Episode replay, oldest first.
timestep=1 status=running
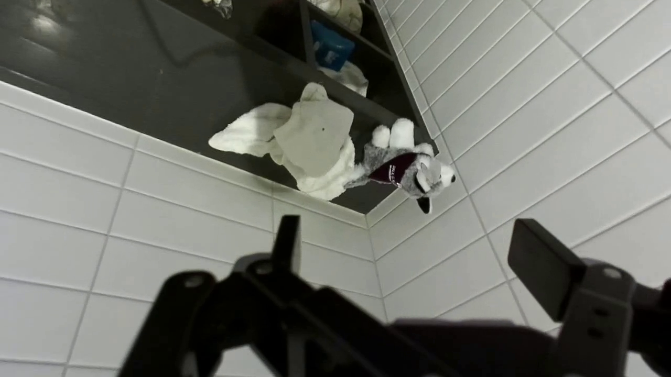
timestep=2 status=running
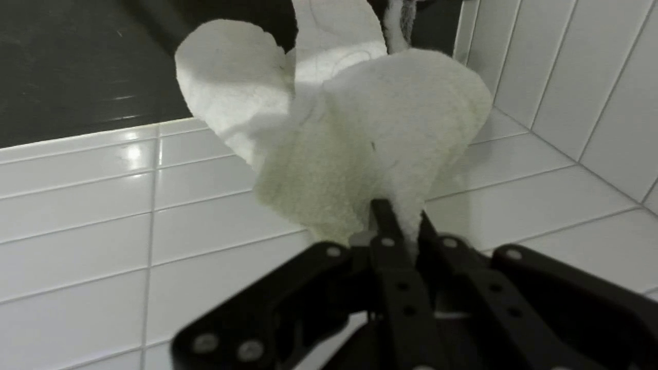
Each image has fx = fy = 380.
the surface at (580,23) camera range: 15.1 inches
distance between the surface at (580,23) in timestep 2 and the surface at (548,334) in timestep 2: 16.6 inches
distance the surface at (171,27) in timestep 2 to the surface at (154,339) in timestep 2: 13.8 inches
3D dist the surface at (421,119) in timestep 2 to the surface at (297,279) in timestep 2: 3.2 inches
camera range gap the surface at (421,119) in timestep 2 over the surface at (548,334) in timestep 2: 2.7 inches
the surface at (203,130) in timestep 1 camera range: 22.8 inches
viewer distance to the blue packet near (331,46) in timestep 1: 31.1 inches
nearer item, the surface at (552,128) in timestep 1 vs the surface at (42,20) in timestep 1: the surface at (42,20) in timestep 1
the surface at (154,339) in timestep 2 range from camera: 10.5 inches
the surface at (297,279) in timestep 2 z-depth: 4.1 inches
